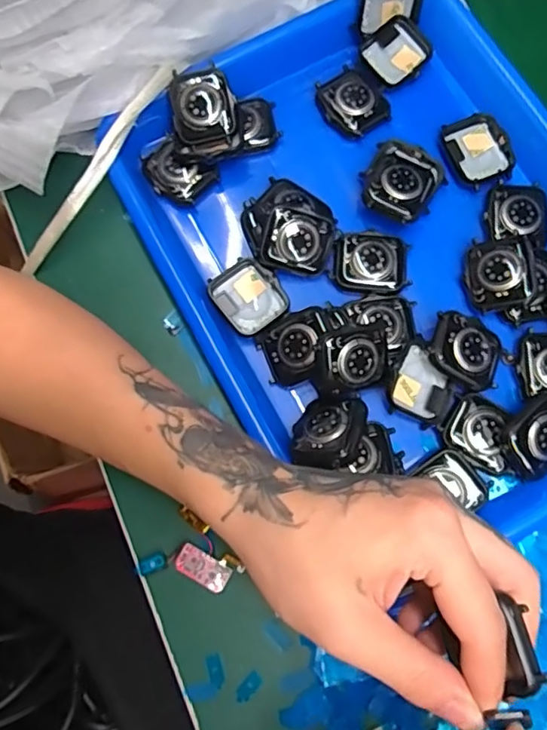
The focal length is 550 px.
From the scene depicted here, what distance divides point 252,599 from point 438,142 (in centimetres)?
30.3

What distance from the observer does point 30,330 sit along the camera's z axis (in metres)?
0.270

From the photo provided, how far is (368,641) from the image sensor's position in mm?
202

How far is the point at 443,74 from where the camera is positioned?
365mm

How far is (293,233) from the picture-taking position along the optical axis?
1.120 feet

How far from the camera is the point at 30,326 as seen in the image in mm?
270

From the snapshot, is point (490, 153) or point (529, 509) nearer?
point (529, 509)

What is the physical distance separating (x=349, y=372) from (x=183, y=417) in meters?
0.101

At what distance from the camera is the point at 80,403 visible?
10.48 inches

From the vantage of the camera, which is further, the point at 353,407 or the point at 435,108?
the point at 435,108

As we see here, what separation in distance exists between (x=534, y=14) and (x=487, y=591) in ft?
1.456

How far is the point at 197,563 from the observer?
11.95 inches

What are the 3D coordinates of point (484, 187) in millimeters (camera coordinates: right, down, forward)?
(131, -111, 343)

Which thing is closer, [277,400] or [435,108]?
[277,400]

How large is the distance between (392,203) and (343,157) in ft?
0.191

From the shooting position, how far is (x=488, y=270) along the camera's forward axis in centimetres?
32.1

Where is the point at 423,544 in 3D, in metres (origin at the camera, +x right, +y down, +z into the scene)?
(0.053, 0.063, 0.195)

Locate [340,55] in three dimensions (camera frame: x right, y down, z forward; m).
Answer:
(0.045, -0.206, 0.366)

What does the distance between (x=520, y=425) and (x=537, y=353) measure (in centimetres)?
4.7

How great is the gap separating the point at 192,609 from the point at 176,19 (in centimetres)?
33.8

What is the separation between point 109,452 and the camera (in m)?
0.270
